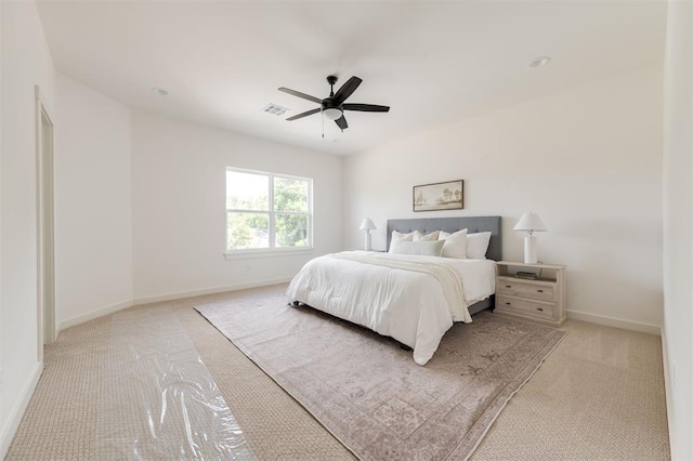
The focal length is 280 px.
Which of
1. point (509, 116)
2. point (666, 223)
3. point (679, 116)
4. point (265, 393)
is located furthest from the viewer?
point (509, 116)

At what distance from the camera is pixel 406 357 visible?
2.27 metres

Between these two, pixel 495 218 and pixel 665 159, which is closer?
pixel 665 159

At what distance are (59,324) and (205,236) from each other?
1950mm

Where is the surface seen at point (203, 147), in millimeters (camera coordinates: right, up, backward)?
(-2285, 1319, -4391)

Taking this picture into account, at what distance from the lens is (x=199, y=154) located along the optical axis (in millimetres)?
4363

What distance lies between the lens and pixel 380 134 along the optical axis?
15.9ft

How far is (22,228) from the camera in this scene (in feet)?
5.71

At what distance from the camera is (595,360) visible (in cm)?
220

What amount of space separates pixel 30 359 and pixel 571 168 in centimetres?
521

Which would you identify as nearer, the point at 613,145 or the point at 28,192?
the point at 28,192

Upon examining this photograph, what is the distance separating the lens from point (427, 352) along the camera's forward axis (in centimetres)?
221

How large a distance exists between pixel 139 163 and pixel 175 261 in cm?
146

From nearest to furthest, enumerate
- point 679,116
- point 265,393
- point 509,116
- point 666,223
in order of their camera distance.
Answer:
1. point 679,116
2. point 265,393
3. point 666,223
4. point 509,116

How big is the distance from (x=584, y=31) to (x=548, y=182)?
1.64 metres

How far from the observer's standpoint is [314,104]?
142 inches

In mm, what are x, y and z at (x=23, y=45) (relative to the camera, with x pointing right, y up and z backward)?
(-2105, 1202, -1795)

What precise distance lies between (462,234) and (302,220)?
3.17m

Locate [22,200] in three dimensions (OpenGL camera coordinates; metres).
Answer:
(-2.07, 0.19, -1.76)

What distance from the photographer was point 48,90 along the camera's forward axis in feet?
8.29

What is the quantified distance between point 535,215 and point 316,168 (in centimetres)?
403

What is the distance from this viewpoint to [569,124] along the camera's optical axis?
10.7ft

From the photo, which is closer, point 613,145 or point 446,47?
point 446,47
